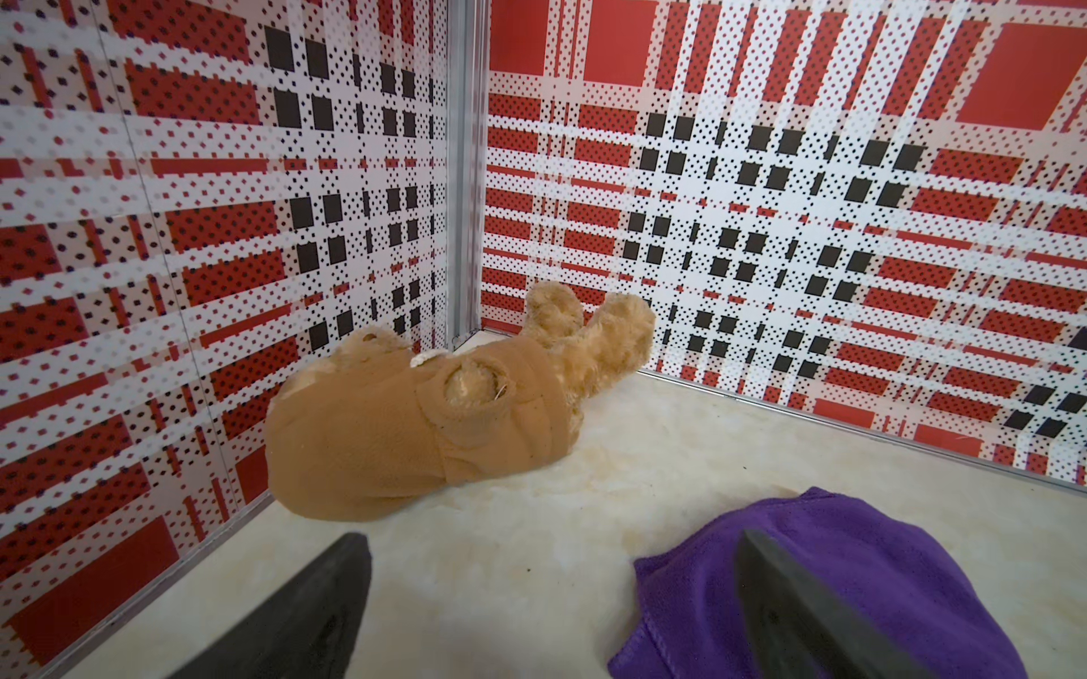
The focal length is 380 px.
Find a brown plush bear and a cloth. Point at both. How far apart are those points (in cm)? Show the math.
Brown plush bear: at (412, 422), depth ≈ 24.2 cm
Cloth: at (884, 577), depth ≈ 19.2 cm
Difference in the image plane ≈ 26.4 cm
Depth difference = 24.2 − 19.2 = 5.0 cm
Straight-line distance = √(difference in the image plane² + depth difference²) = √(26.4² + 5.0²) = 26.9 cm
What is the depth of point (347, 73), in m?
0.320
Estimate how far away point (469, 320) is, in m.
0.581
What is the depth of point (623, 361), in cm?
32.7
